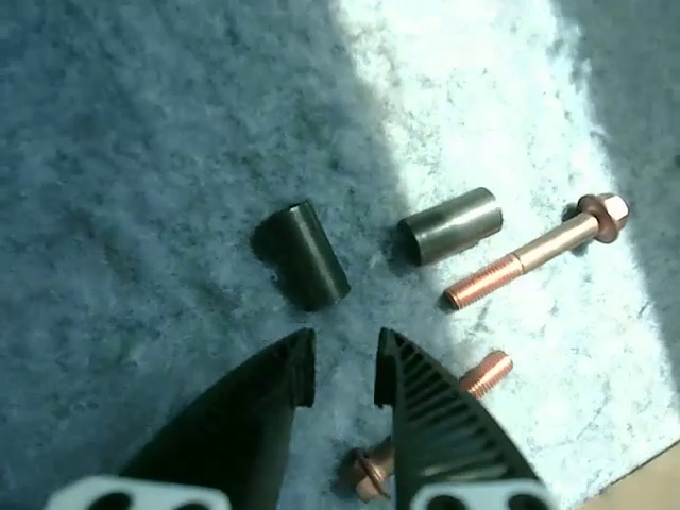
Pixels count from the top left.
Operator: If I'm looking through this camera, how far away is pixel (659, 409) in cm? Tell me briefly.
Robot: 21.0 centimeters or so.
Operator: Checking: how far is pixel (274, 37) from my camera right now in cm? Answer in a sentence.
Robot: The depth is 16.1 centimeters.
Operator: From this vantage point, how far off is pixel (170, 249) in cm? Answer in a sentence.
Robot: Its depth is about 15.8 centimeters.
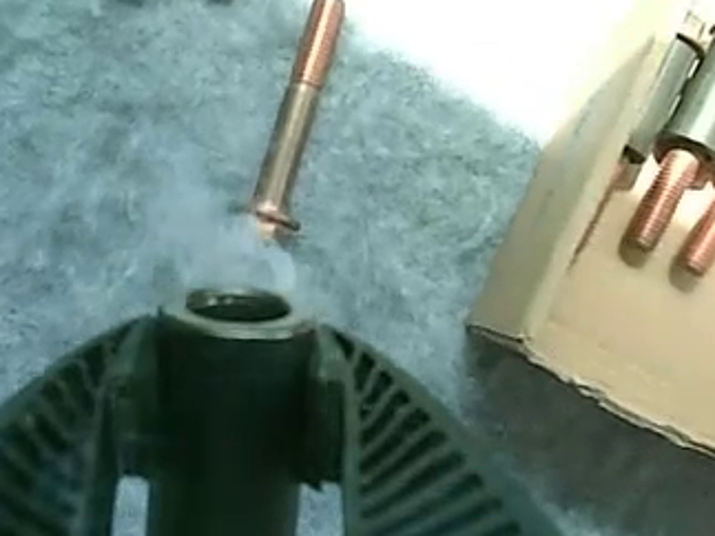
Operator: If I'm looking through this camera, how far away is the copper bolt at (295, 107) in cm? Tell me briefly.
Robot: 27.2 centimeters or so.
Operator: Checking: how far is the dark sleeve at (218, 521) from my camera right now in cm? Answer in a sentence.
Robot: The depth is 12.1 centimeters.
Operator: From this vantage point, how far off is pixel (366, 3) in cm? Answer in a sentence.
Robot: Its depth is about 28.4 centimeters.
